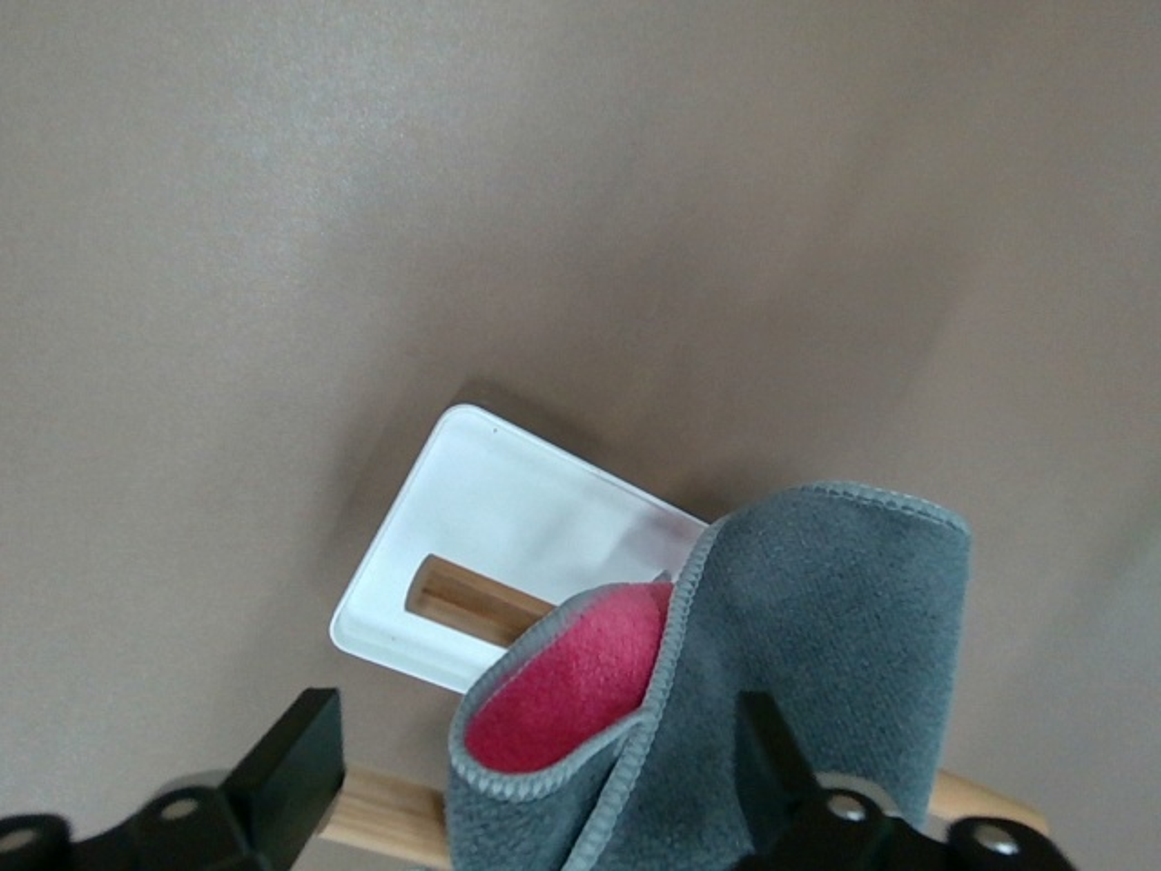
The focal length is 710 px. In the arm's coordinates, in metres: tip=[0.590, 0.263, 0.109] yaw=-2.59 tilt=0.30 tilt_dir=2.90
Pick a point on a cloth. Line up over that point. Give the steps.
Cloth: at (820, 597)
Going straight down, the gripper lands at: (542, 709)
Gap right in the image ≈ 0.071 m
Gap up in the image ≈ 0.018 m
Image right, in the arm's axes = (cos(yaw), sin(yaw)) = (cos(-2.59), sin(-2.59)) = (-0.852, -0.524)
Image up, in the arm's axes = (-sin(yaw), cos(yaw)) = (0.524, -0.852)
Move = gap right * image right + gap up * image up = 0.071 * (-0.852, -0.524) + 0.018 * (0.524, -0.852) = (-0.051, -0.053) m
Target = tip + move = (0.590, 0.263) + (-0.051, -0.053) = (0.539, 0.210) m
Distance to move = sqrt((-0.051)^2 + (-0.053)^2) = 0.074 m
Already lined up (within 0.02 m)? 0.074 >= 0.02, so no
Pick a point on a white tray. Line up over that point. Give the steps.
White tray: at (494, 499)
Going straight down, the gripper lands at: (542, 709)
Gap right in the image ≈ 0.000 m
Gap up in the image ≈ 0.011 m
Image right, in the arm's axes = (cos(yaw), sin(yaw)) = (cos(-2.59), sin(-2.59)) = (-0.852, -0.524)
Image up, in the arm's axes = (-sin(yaw), cos(yaw)) = (0.524, -0.852)
Move = gap right * image right + gap up * image up = 0.000 * (-0.852, -0.524) + 0.011 * (0.524, -0.852) = (0.006, -0.009) m
Target = tip + move = (0.590, 0.263) + (0.006, -0.009) = (0.596, 0.254) m
Distance to move = sqrt(0.006^2 + (-0.009)^2) = 0.011 m
Already lined up (within 0.02 m)? 0.011 < 0.02, so yes
